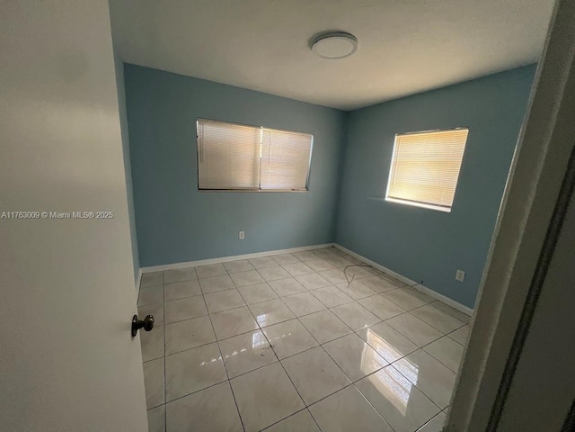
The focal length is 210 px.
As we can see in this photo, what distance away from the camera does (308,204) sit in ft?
12.0

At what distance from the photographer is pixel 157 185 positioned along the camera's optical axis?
256 cm

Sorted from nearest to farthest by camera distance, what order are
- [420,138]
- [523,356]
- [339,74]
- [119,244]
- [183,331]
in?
[523,356] < [119,244] < [183,331] < [339,74] < [420,138]

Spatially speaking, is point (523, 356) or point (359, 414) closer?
point (523, 356)

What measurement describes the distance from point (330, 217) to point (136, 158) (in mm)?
3034

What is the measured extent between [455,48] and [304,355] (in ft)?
8.79

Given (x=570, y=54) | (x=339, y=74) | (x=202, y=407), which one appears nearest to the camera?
(x=570, y=54)

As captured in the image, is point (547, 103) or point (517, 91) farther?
point (517, 91)

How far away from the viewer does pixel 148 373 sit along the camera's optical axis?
1407 mm

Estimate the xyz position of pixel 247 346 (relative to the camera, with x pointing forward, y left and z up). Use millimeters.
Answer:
(1681, 321, -1043)

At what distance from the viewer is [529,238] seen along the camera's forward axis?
0.99 feet

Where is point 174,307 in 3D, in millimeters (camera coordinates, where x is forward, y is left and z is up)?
(2086, 1124, -909)

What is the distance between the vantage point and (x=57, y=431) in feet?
1.11

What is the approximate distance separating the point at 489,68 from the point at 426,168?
1.03 m

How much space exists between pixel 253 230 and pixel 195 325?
63.7 inches

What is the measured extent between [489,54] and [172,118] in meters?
3.09

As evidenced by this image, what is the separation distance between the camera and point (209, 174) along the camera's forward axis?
2820 millimetres

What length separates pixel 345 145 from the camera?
3.67 metres

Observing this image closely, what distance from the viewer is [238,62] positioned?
2.09 meters

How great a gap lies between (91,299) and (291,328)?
173cm

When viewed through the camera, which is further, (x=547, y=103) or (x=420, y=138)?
(x=420, y=138)

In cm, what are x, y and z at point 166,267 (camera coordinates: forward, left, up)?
(279, 161, -69)

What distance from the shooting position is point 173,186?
2643 mm
